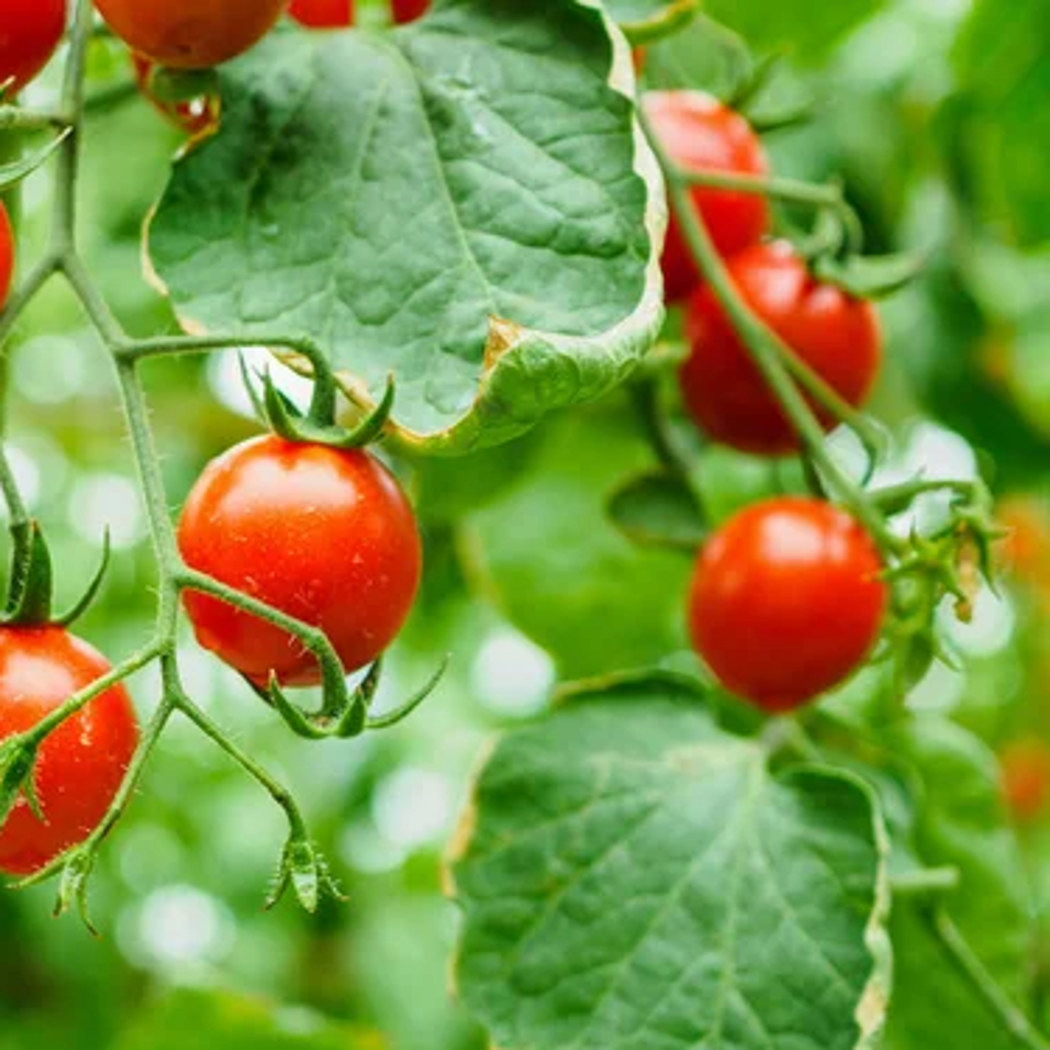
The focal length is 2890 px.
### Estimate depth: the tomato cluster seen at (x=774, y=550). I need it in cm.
roughly 37.7 cm

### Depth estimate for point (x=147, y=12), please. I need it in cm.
roughly 31.9 cm

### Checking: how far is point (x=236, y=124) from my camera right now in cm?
roughly 34.6 cm

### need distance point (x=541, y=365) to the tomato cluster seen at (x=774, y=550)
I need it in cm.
roughly 7.6 cm

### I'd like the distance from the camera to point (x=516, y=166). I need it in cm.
roughly 34.0 cm

